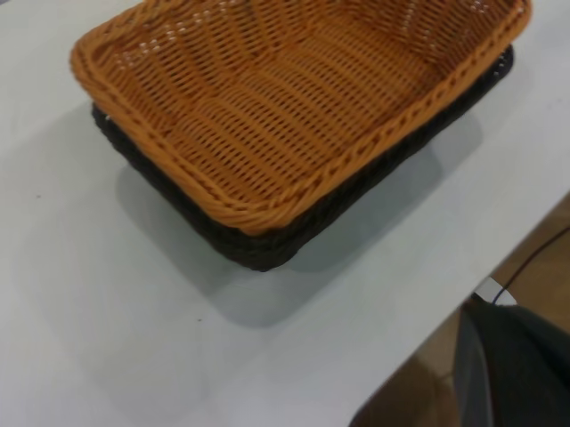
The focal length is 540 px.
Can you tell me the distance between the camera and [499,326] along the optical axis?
0.366ft

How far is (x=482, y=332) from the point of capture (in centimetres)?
11.2

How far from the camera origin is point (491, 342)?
10.6 cm
